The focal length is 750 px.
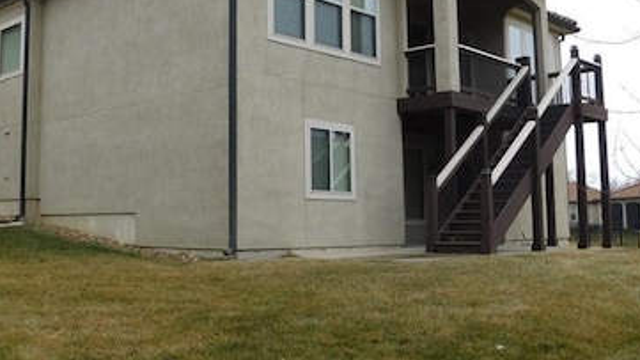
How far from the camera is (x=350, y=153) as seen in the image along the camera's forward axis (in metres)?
12.5

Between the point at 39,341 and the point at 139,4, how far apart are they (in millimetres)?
8448

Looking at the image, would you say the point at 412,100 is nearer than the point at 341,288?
No

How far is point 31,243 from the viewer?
39.2 feet

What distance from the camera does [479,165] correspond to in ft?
50.9

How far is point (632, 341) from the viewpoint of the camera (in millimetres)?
6342

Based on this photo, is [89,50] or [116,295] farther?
[89,50]

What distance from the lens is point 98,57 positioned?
13.4 meters

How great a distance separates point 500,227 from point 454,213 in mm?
831

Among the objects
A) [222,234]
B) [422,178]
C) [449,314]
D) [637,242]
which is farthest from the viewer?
[637,242]

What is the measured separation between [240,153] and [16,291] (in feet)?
13.7

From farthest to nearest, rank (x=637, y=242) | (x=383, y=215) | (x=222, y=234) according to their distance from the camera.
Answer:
(x=637, y=242), (x=383, y=215), (x=222, y=234)

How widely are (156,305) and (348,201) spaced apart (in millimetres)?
5853

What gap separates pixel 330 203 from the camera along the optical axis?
12.0m

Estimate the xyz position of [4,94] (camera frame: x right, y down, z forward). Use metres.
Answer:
(-6.80, -1.83, 15.49)

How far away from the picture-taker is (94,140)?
43.6ft

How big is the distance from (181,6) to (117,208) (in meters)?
3.64

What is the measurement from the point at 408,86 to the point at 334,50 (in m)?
2.03

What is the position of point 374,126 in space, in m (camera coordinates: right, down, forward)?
(0.93, -0.92, 13.04)

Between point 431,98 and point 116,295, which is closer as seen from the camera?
point 116,295

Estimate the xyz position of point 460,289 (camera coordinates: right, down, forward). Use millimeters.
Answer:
(1378, 1087, 7726)

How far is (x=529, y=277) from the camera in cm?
871

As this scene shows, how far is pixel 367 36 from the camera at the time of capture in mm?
13107
